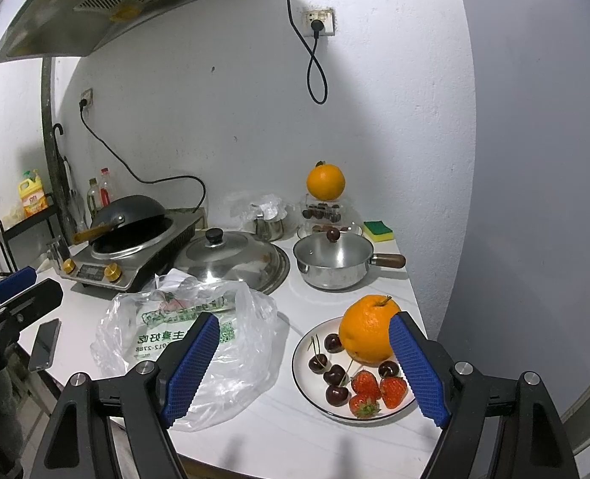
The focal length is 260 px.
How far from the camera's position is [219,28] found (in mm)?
601

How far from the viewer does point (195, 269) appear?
1.753 ft

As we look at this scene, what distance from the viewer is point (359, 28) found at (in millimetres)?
546

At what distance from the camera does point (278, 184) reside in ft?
2.596

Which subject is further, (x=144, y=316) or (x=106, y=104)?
(x=106, y=104)

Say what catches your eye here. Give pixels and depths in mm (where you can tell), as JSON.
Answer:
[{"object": "sponge", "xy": [378, 231], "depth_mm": 716}, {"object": "dark wok", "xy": [134, 209], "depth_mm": 685}, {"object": "small steel pot", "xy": [335, 263]}, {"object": "steel lid", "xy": [231, 259], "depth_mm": 551}, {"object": "clear plastic bag", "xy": [240, 348]}, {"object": "white plate", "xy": [308, 384], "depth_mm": 309}]

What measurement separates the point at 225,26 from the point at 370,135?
0.581m

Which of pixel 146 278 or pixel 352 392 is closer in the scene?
pixel 352 392

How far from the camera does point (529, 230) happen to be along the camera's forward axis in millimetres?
286

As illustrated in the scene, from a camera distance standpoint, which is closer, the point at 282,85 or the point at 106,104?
the point at 282,85

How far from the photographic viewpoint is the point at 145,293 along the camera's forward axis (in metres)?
0.431

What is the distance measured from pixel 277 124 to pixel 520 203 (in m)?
0.648

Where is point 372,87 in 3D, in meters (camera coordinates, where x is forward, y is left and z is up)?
(0.619, -0.212, 0.427)

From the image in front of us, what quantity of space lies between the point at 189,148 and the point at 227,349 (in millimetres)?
674

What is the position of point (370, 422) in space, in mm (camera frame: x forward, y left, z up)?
(256, -91, -227)

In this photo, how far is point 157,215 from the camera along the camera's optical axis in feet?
2.440

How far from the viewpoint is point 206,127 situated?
75.2 centimetres

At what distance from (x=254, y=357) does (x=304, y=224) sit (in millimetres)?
439
